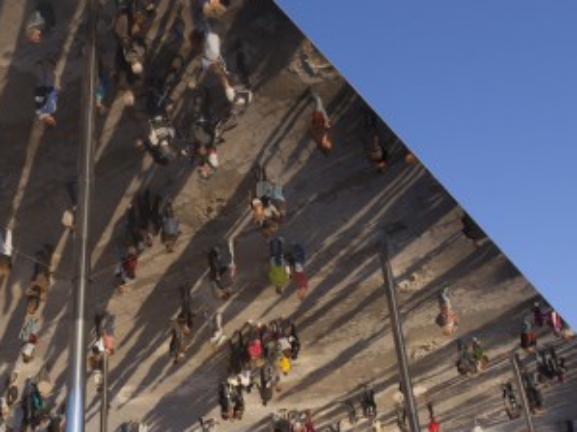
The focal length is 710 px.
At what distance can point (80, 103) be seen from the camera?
8.78 m

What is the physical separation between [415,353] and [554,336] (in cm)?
275

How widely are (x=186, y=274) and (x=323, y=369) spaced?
5.56 metres

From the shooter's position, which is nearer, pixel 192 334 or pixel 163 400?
pixel 192 334

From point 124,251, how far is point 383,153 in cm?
423

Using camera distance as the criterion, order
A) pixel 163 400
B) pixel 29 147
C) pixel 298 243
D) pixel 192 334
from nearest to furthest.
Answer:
pixel 29 147, pixel 298 243, pixel 192 334, pixel 163 400

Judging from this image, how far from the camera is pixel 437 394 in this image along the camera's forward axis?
1811 cm

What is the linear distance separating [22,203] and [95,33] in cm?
335

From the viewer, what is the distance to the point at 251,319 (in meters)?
13.8

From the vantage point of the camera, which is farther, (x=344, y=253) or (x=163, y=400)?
(x=163, y=400)

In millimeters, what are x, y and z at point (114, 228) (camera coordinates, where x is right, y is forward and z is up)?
(-2757, 10965, -196)

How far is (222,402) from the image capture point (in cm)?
1483

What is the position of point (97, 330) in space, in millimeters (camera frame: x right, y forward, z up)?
(-3520, 12533, -2111)

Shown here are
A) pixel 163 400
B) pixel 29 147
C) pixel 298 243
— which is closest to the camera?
pixel 29 147

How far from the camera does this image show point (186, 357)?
15.1m

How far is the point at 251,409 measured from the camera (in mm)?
18233

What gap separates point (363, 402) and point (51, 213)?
35.3ft

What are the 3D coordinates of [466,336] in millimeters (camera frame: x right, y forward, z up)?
(3521, 15145, -2521)

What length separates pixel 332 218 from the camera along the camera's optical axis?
11.3 metres

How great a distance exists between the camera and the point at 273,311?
44.7ft

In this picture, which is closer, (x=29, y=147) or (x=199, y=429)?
(x=29, y=147)

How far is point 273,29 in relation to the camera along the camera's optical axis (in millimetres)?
7851

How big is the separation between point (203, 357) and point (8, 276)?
16.4 ft
